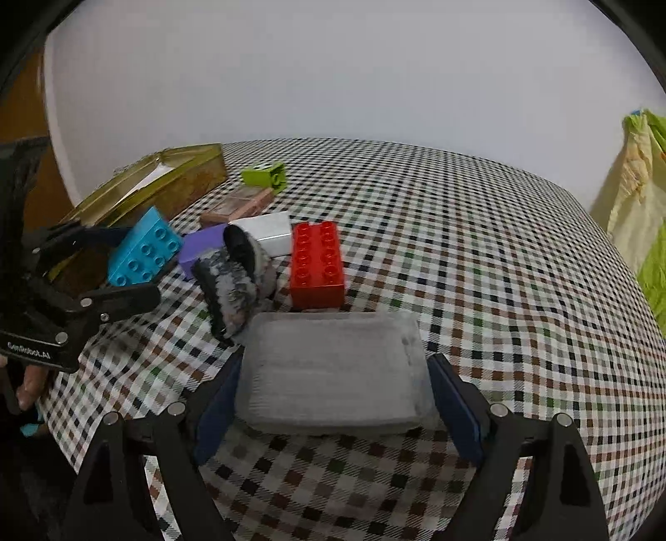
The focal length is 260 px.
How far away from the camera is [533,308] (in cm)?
17.7

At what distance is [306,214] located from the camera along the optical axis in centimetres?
27.6

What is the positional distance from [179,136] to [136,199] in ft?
1.673

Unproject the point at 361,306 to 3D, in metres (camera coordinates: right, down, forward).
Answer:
(0.017, 0.016, 0.185)

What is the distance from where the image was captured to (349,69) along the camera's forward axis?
1.187ft

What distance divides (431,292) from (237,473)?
0.183 meters

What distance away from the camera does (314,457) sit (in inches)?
4.37

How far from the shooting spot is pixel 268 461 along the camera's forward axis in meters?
0.108

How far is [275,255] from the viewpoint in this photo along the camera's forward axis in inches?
8.67

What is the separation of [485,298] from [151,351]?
26.4 cm

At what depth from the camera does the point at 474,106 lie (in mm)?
350

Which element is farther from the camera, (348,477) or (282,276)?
(282,276)

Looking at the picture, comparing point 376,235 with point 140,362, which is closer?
point 140,362

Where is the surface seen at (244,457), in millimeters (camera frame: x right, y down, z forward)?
(-50, 93, 108)

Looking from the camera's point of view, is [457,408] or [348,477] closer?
[457,408]

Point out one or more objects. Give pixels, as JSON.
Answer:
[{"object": "red brick", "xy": [319, 266]}, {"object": "frosted clear plastic box", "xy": [333, 371]}]

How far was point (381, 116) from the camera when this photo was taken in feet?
1.395

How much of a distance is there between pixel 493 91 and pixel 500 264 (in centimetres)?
37.9
